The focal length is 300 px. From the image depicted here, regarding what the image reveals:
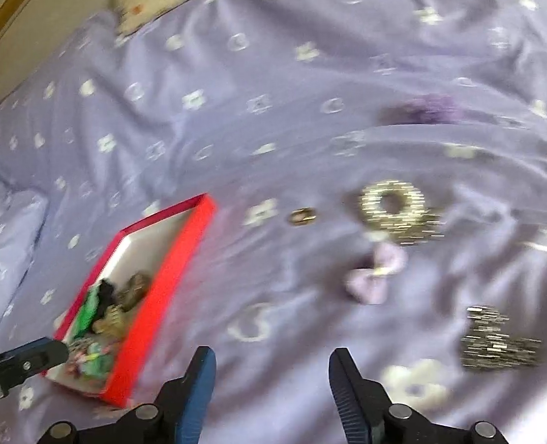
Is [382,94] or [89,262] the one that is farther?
[89,262]

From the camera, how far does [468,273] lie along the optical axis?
181mm

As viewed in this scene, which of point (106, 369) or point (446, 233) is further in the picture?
point (106, 369)

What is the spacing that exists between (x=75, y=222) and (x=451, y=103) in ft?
2.620

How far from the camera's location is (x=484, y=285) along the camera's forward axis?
0.167 metres

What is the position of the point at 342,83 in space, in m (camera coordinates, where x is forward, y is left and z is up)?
(0.502, -0.123, 0.257)

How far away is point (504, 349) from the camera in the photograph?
0.128 m

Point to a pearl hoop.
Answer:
(393, 204)

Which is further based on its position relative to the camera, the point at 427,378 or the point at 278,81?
the point at 278,81

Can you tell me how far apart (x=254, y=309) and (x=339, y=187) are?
0.533 feet

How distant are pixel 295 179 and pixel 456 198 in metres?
0.191

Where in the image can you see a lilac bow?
(373, 273)

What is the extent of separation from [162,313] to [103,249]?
30.5 cm

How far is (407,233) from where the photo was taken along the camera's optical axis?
23.8 centimetres

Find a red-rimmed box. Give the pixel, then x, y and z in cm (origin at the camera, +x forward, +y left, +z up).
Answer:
[160, 297], at (28.3, 11.5, -7.3)

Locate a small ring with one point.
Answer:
(302, 216)

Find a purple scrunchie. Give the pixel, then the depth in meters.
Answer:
[427, 110], 0.340 meters

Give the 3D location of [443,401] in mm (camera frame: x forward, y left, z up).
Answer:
(122, -94, -92)

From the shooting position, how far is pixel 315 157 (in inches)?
15.10

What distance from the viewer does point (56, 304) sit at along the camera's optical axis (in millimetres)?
434

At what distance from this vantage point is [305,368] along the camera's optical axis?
0.569 feet

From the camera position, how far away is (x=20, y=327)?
1.436 ft
